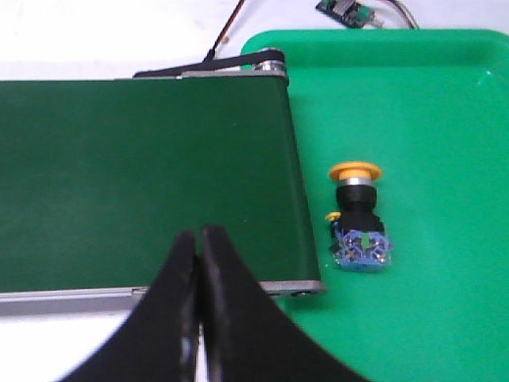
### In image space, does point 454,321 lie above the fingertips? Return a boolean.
false

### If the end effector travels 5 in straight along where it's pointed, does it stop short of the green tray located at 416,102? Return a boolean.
true

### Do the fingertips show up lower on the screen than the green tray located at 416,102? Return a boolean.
true

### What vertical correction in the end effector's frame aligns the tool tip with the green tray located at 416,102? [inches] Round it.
2 in down

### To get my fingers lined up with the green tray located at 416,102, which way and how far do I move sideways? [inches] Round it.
7 in right

